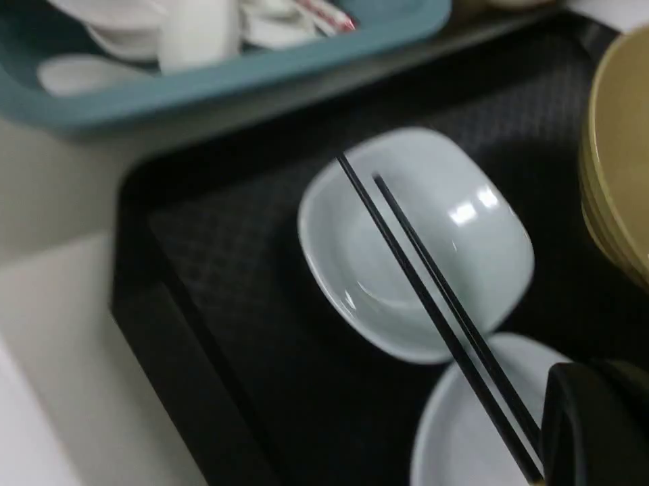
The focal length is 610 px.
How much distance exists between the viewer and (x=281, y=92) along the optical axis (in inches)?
14.08

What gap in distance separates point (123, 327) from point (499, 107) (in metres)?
0.289

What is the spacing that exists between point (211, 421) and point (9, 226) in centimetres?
13.0

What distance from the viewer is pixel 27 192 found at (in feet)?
0.976

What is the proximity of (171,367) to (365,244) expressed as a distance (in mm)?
126

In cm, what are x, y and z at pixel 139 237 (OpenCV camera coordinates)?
(-8.7, -0.3, 29.6)

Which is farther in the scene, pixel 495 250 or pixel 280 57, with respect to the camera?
pixel 495 250

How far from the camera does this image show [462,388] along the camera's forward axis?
12.24 inches

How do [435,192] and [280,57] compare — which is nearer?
[280,57]

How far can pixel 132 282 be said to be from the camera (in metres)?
0.273

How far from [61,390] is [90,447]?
2.8 cm

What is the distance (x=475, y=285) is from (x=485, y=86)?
0.516ft

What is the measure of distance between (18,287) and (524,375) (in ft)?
0.829

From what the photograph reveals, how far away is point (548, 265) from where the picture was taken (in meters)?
0.383

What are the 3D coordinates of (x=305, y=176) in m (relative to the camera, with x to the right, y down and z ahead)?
(-0.011, -0.037, 0.344)

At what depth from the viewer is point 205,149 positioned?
325 millimetres

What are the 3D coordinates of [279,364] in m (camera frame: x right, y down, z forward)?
(-0.022, 0.060, 0.304)

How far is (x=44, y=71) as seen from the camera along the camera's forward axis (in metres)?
0.288

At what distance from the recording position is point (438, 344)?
313 mm

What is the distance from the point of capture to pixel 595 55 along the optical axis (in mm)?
461
